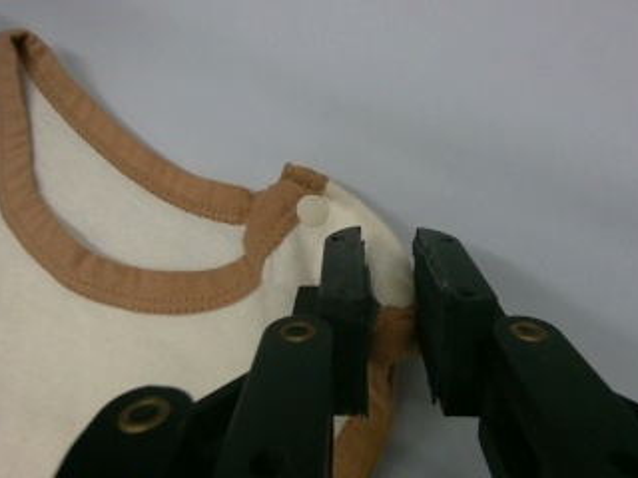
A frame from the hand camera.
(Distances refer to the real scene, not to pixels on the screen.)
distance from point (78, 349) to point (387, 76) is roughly 12.6 centimeters
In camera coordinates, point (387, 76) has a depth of 14.5 centimeters.
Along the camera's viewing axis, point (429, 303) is 8.3 centimeters out.
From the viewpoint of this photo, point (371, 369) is 9.0 centimeters away.
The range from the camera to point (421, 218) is 12.5 centimeters.
